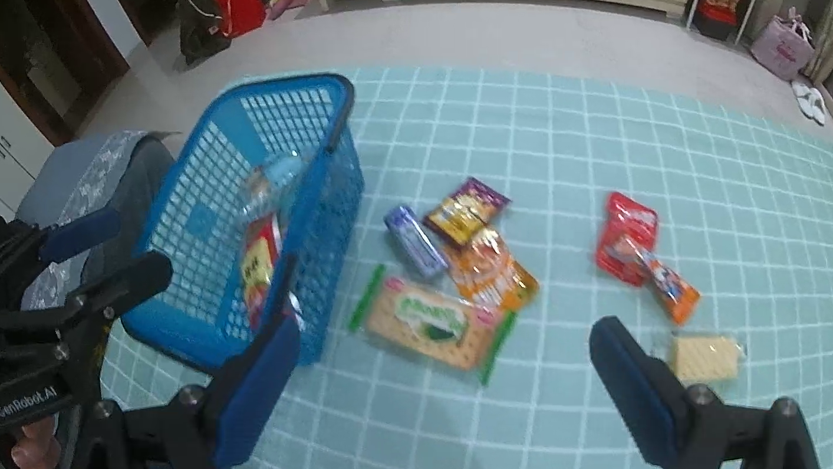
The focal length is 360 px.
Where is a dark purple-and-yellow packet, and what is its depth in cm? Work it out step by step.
Position in the image: (466, 210)
Endpoints: (439, 235), (493, 189)
Size in the image = √((493 - 439)² + (235 - 189)²) = 71 px
True size ≈ 6.9 cm
Depth = focal length × true size / size in the image = 360 × 6.9 / 71 = 35.0 cm
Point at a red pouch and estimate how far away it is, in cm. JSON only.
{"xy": [625, 237], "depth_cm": 29.7}
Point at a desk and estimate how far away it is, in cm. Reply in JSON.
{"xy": [619, 144], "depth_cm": 37.3}
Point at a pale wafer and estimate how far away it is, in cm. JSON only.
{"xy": [705, 355], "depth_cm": 23.6}
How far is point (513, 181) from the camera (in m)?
0.364
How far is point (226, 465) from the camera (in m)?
0.053
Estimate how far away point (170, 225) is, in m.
0.265
